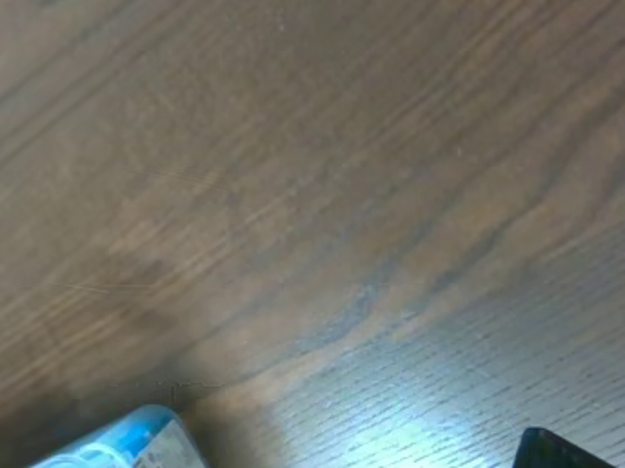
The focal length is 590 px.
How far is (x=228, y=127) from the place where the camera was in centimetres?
29.5

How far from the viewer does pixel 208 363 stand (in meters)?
0.312

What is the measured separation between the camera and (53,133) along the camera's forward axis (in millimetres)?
315

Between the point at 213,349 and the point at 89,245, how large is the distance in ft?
0.300

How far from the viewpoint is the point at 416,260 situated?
0.934ft

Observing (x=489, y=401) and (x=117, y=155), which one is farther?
(x=117, y=155)

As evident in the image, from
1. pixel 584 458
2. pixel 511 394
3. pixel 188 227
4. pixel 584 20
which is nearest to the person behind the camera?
pixel 584 458

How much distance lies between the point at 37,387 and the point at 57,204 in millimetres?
116

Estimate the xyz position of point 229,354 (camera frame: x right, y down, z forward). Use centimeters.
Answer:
(-4.5, 6.4, 30.9)

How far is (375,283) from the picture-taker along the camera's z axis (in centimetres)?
29.0

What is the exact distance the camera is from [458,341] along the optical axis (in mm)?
285

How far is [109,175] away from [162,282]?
0.065 metres

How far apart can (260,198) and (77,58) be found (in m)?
0.128

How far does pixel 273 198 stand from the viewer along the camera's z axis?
0.295 meters

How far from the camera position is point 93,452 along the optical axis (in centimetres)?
25.7

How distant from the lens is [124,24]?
0.300 metres

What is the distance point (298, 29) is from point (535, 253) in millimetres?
147

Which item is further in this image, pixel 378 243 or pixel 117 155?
pixel 117 155

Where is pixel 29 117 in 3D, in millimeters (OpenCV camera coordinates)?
(-161, -67, 317)

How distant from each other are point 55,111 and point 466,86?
21.2 cm

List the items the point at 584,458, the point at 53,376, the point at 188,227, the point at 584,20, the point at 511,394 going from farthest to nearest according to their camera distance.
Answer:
1. the point at 53,376
2. the point at 188,227
3. the point at 511,394
4. the point at 584,20
5. the point at 584,458

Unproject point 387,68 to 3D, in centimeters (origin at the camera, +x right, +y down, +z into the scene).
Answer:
(3.2, -7.5, 27.8)

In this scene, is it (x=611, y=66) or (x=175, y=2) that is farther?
(x=175, y=2)
